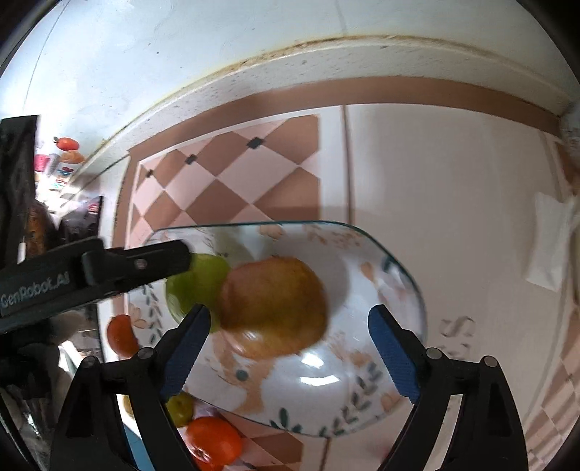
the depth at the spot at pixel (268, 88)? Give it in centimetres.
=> 18.6 centimetres
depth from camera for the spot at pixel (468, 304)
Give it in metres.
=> 0.119 metres
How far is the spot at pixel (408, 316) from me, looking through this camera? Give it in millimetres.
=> 116 millimetres
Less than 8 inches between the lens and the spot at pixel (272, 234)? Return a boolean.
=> true
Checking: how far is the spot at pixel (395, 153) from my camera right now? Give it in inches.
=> 5.8 inches
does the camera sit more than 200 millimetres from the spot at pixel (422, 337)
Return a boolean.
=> false
